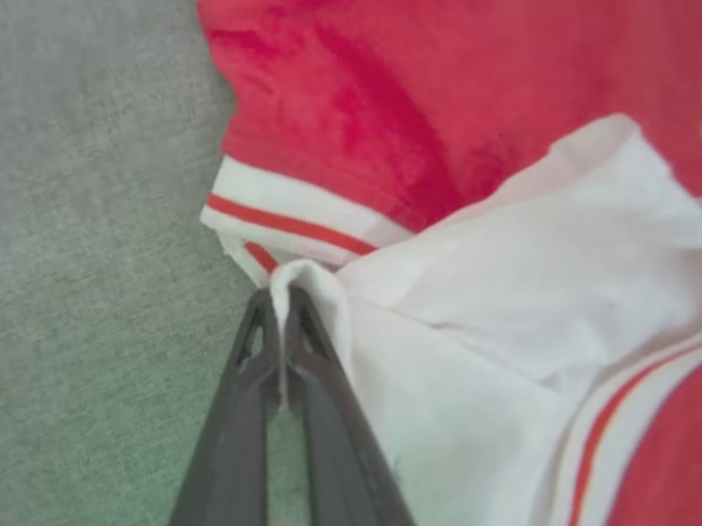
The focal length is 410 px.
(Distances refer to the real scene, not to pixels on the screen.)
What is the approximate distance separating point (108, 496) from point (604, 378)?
0.458 ft

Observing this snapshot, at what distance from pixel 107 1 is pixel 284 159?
3.31 inches

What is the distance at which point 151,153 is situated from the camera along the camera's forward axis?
0.376 feet

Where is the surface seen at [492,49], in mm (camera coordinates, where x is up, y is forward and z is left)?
(62, 121, -40)

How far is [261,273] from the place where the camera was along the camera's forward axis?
11.4 centimetres

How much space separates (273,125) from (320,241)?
35 mm

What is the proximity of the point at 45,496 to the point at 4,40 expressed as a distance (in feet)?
0.473

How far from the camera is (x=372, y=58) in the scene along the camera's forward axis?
115 mm

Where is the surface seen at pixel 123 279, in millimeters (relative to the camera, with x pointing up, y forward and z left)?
(-5, 112, 67)

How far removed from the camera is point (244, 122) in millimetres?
110

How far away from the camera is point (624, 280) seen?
0.119 metres

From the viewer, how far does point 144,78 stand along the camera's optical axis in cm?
11.6

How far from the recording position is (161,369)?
0.112 metres

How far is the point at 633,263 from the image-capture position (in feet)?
0.391

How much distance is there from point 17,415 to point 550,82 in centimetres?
18.3

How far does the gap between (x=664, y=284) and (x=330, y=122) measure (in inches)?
3.93

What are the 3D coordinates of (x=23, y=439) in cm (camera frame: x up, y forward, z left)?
(-5.2, 10.6, 9.4)

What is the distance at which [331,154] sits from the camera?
0.367 ft
